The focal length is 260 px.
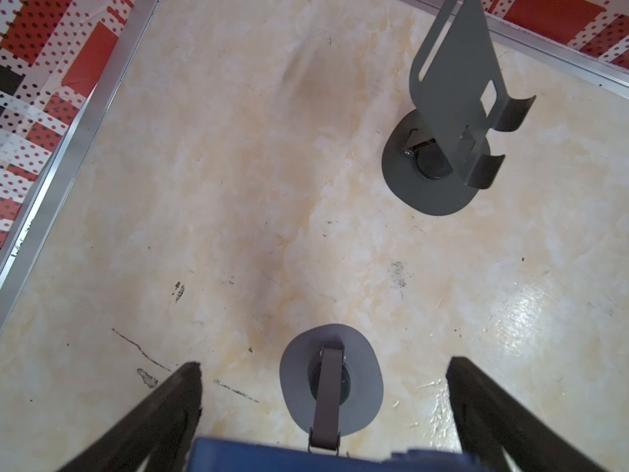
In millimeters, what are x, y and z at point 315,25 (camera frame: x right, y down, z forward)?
(1, -176, 232)

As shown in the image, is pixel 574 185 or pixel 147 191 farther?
pixel 147 191

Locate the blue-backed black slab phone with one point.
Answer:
(311, 459)

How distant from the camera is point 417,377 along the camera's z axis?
21.2 centimetres

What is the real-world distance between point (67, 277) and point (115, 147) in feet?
0.39

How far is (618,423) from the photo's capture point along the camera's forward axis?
0.632 feet

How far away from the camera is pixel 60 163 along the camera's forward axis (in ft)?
0.89

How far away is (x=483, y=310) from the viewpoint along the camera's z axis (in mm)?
207

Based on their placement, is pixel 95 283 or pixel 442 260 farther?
pixel 95 283

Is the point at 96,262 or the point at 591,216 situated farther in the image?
the point at 96,262

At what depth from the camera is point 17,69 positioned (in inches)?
9.42

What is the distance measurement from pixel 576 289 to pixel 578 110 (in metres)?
0.14

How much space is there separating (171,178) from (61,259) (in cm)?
12.6

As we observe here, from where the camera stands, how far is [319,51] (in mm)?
230

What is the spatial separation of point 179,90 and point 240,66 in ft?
0.20

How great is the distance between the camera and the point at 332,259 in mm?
223

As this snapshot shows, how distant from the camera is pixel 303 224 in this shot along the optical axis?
0.23 meters

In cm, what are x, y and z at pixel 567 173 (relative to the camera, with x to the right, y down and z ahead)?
(20.2, -4.7, 20.2)
